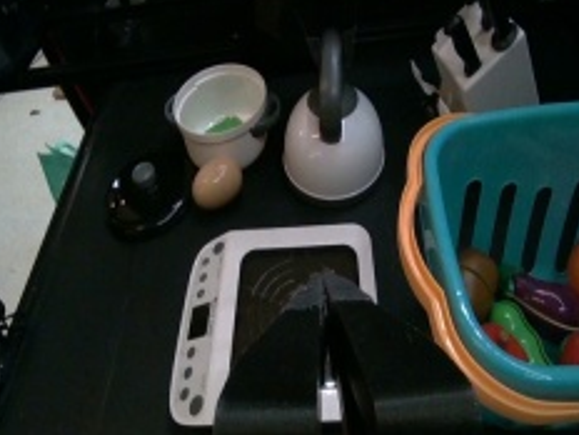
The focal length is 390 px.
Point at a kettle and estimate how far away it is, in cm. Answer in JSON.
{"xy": [335, 153], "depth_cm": 42.1}
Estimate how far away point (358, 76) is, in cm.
59.5
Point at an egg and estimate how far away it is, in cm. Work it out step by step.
Location: (215, 183)
Edge pixels: (193, 183), (240, 183)
Size in the image = 240 − 193 = 47 px
Real size ≈ 5.3 cm
Distance from the camera = focal length × real size / size in the image = 390 × 5.3 / 47 = 44.0 cm
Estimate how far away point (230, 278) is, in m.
0.366
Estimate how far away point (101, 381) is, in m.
0.360
